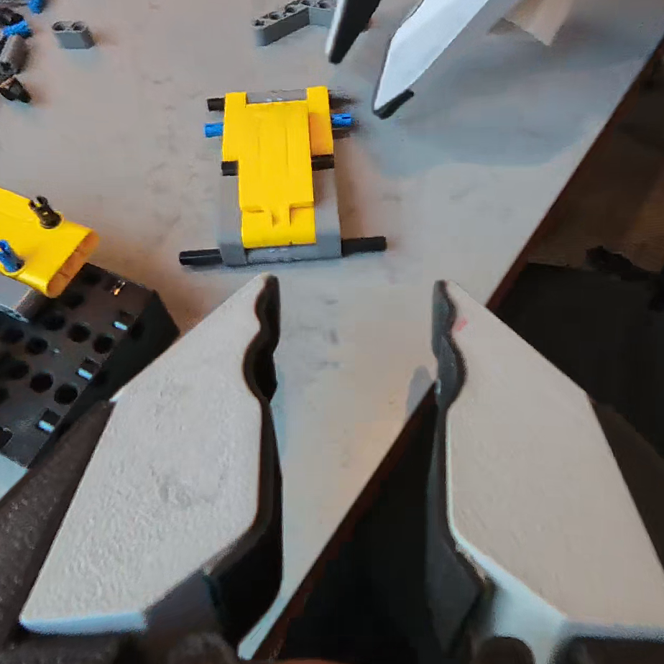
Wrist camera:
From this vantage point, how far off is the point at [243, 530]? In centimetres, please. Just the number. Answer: 7.3
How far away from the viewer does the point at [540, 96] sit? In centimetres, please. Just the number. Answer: 23.1
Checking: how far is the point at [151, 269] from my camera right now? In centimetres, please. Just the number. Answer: 20.2
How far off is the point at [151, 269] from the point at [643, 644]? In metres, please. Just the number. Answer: 0.180
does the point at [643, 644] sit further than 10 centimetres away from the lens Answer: No
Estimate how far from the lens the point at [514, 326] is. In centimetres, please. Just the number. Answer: 27.5
